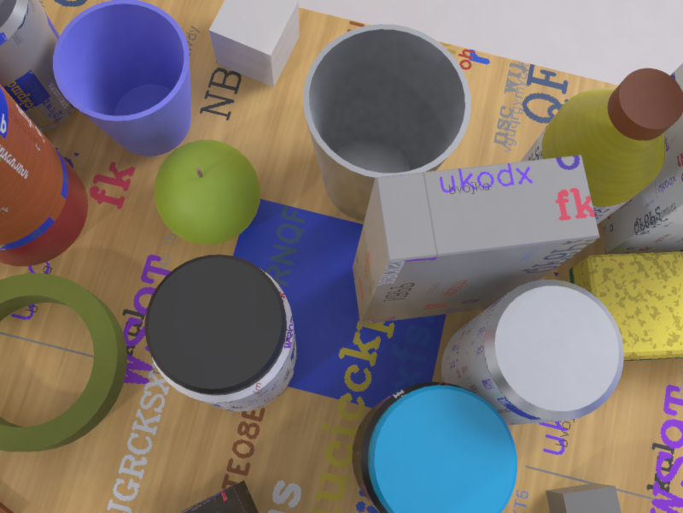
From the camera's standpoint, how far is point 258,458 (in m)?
0.435

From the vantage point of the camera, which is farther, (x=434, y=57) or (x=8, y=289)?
(x=8, y=289)

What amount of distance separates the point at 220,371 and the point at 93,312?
14.7 cm

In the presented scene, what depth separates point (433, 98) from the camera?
0.412 meters

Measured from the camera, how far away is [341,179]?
1.281ft

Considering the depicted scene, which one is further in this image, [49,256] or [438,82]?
[49,256]

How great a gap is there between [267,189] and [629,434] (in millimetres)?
275

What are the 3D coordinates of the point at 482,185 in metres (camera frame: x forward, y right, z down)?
(0.307, 0.060, -0.030)

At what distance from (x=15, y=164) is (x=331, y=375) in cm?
21.5

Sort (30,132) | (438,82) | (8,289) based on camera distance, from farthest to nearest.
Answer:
(8,289)
(438,82)
(30,132)

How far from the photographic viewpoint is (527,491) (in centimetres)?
43.7

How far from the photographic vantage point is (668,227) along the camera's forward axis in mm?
416

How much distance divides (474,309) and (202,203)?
0.179 meters

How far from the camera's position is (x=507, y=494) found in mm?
339

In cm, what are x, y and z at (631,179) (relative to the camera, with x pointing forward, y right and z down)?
(35.9, 14.3, -3.8)

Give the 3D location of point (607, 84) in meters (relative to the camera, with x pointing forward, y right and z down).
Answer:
(0.507, 0.185, -0.120)

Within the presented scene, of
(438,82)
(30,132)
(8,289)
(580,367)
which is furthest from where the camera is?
(8,289)

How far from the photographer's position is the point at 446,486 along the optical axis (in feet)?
1.110

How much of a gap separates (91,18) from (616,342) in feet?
1.096

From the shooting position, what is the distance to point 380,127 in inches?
18.58

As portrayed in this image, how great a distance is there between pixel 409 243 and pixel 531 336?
8.2cm

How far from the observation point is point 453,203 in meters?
0.304

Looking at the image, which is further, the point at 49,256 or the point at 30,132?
the point at 49,256
